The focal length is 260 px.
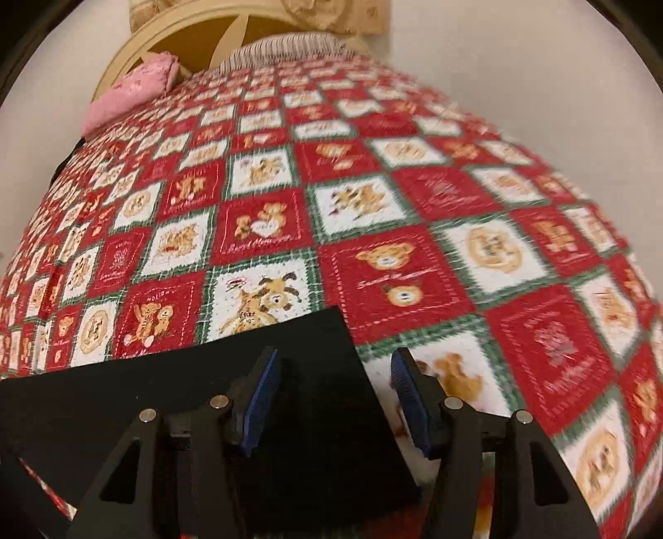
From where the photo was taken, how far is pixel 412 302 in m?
0.17

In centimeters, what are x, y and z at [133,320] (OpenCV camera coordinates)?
(-18.7, 3.3, 18.0)

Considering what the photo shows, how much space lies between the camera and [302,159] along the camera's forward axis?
0.30 metres

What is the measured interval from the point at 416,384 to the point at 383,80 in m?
0.77

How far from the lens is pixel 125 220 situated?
26.9cm

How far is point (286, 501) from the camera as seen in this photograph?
9.7 cm

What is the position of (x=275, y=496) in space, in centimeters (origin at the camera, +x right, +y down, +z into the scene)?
(-3.2, 11.4, 10.0)

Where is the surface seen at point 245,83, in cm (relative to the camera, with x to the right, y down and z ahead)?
(-28.4, -63.9, 58.3)

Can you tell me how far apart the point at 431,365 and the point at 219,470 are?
13.0cm

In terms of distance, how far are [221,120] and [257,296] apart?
18.06 inches

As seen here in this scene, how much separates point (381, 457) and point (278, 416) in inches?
2.47

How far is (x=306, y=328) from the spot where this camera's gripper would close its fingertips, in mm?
49

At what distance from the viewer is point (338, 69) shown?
0.61m

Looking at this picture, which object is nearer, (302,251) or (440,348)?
(440,348)

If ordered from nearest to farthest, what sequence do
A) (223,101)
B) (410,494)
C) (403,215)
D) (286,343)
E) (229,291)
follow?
(410,494)
(286,343)
(229,291)
(403,215)
(223,101)

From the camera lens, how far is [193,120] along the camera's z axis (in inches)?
17.62

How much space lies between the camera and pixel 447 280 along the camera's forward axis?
7.21 inches

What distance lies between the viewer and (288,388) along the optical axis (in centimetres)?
14.5

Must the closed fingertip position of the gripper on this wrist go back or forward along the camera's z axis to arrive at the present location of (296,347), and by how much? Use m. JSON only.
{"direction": "forward", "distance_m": 0.036}

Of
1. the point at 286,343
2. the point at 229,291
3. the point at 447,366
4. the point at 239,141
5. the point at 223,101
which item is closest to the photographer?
the point at 447,366

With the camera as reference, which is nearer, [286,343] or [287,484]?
[287,484]

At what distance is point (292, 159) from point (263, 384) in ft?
0.96

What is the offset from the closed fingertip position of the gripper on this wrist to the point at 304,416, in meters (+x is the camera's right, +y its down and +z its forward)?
(-0.018, 0.039, 0.004)

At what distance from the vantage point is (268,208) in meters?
0.25

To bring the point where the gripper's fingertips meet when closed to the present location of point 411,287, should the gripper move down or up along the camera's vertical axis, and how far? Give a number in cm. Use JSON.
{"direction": "up", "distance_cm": 3.5}

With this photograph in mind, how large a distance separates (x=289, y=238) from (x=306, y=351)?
4.20 inches

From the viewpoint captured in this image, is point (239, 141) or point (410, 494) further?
point (239, 141)
